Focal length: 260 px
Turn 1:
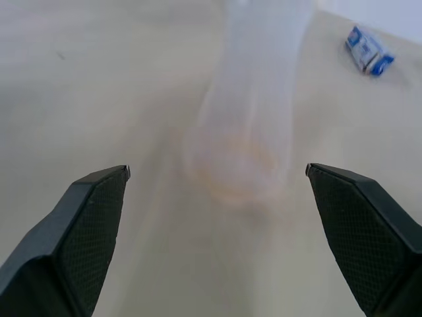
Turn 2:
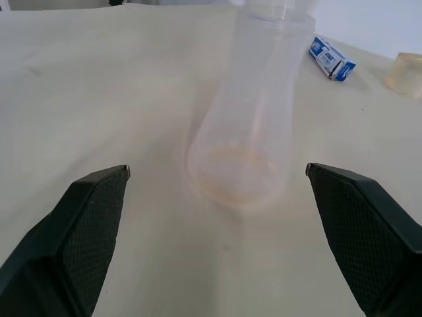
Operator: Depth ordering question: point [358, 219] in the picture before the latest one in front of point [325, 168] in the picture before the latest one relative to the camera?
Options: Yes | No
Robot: Yes
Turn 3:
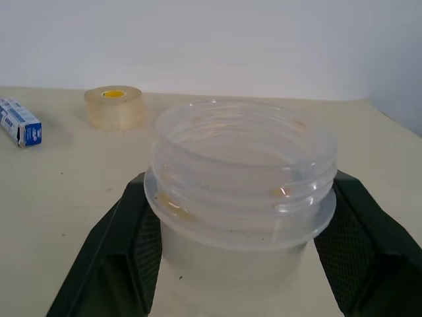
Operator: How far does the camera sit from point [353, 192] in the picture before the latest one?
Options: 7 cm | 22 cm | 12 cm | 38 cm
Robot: 7 cm
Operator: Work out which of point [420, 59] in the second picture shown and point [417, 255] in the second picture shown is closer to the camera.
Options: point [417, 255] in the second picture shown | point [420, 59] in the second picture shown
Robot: point [417, 255] in the second picture shown
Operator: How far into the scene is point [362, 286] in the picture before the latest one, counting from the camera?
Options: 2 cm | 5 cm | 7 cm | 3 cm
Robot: 7 cm
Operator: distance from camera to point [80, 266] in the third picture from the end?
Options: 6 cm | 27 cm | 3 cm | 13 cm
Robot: 6 cm
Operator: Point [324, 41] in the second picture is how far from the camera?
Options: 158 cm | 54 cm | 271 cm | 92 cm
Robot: 54 cm
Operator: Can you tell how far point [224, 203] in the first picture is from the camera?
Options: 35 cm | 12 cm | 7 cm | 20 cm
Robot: 20 cm
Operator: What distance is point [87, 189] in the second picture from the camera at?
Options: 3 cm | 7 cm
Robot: 7 cm
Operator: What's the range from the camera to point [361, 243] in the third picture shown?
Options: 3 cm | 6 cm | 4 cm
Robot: 6 cm
